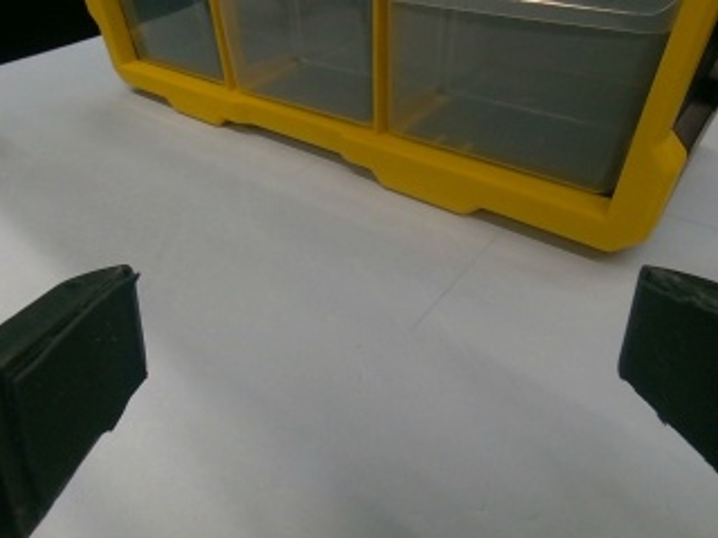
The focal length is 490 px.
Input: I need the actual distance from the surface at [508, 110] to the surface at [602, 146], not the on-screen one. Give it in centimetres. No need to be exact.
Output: It comes to 4 cm.
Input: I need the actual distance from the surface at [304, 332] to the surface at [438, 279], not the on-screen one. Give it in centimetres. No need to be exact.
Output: It comes to 6 cm.
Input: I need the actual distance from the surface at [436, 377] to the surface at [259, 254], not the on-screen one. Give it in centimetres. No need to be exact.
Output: It comes to 10 cm.
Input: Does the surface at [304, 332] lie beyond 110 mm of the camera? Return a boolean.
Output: true
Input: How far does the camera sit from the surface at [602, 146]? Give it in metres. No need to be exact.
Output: Roughly 0.20 m.
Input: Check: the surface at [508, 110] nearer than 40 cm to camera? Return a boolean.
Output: true
